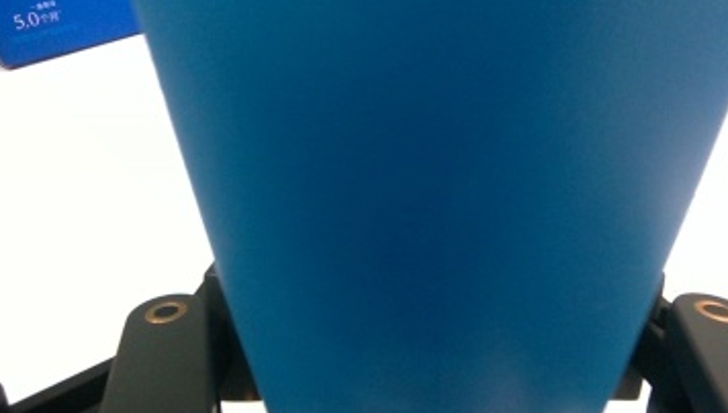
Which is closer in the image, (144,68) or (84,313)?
(84,313)

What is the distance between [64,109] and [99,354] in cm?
21.6

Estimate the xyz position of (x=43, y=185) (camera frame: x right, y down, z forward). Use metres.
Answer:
(-0.156, -0.010, 0.218)

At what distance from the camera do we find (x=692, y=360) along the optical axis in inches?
2.46

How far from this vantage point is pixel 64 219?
195 mm

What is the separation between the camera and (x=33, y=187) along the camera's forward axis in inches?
8.52

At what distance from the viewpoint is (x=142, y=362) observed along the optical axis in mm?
65

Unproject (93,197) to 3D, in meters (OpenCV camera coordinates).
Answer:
(-0.125, -0.004, 0.207)

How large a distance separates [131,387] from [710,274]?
0.171 m

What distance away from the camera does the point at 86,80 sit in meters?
0.327

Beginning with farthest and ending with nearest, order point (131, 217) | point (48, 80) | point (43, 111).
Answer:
point (48, 80) > point (43, 111) > point (131, 217)

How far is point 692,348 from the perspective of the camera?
6.4 cm

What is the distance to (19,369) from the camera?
0.137 meters

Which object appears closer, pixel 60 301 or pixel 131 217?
pixel 60 301

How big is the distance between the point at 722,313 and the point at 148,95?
0.318 m

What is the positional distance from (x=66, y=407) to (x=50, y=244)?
0.463ft

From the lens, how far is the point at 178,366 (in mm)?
64

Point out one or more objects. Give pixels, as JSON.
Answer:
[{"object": "bottle", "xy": [452, 164]}]
